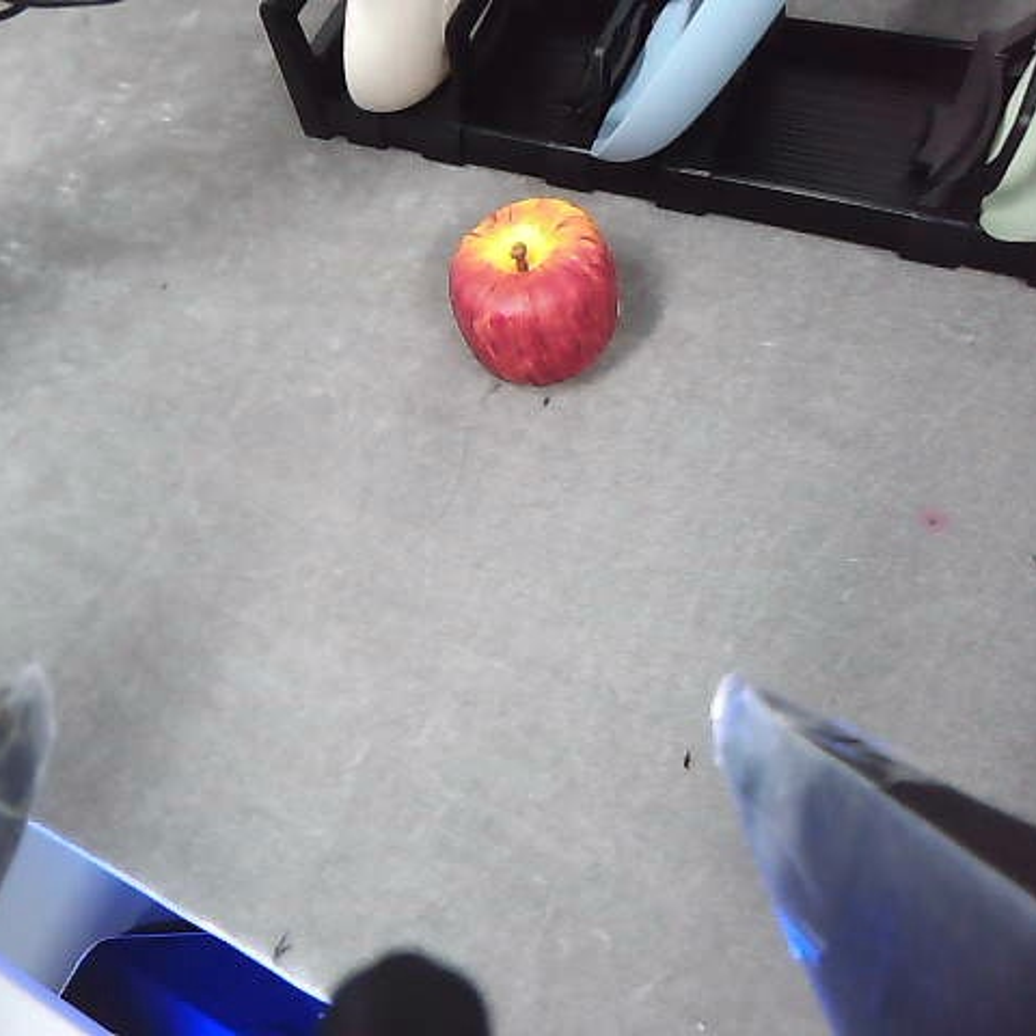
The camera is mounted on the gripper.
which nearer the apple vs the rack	apple
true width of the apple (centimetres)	6.7
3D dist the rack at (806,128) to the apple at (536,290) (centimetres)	18.3
